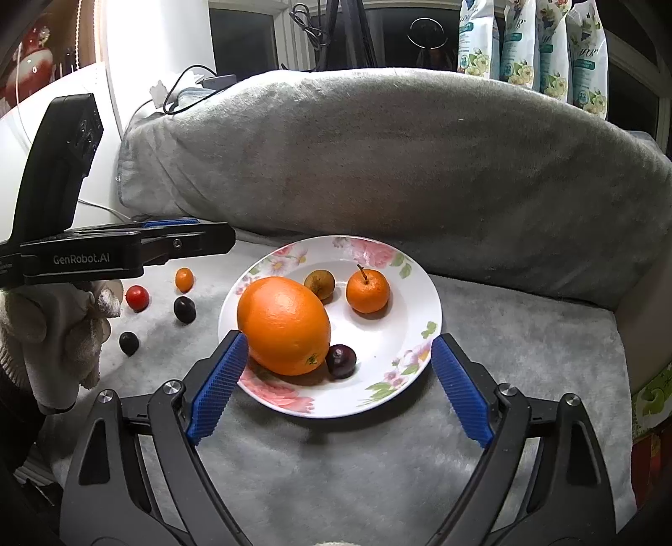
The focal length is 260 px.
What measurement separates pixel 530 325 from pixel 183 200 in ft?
1.623

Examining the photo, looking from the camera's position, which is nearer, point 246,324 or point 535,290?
point 246,324

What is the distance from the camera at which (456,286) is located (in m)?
0.241

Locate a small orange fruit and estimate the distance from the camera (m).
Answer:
[184,279], 0.265 m

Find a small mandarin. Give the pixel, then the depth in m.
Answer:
(368, 291), 0.208 m

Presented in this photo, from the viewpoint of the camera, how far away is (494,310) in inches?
8.31

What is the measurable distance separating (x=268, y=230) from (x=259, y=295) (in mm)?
174

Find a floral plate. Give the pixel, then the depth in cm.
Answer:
[416, 336], 18.0 cm

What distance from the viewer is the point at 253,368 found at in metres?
0.171

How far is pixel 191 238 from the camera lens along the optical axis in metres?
0.123

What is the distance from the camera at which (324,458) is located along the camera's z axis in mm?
136

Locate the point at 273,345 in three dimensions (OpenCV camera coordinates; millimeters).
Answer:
(-39, 49, 150)

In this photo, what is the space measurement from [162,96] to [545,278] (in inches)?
23.00

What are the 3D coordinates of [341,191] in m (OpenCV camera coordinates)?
(0.004, -0.068, 0.233)

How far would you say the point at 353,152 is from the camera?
206 millimetres

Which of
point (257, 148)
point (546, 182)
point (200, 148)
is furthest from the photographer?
point (200, 148)

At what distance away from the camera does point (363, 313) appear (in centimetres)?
22.4

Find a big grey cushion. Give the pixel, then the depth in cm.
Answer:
[399,160], 19.7 cm

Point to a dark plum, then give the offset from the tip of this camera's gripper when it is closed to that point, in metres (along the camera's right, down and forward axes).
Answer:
(341, 360), offset (0.002, 0.031, 0.045)

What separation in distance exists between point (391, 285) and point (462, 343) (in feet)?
0.270

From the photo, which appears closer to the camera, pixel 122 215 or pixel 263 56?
pixel 122 215

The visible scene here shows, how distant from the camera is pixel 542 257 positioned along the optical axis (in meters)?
0.191
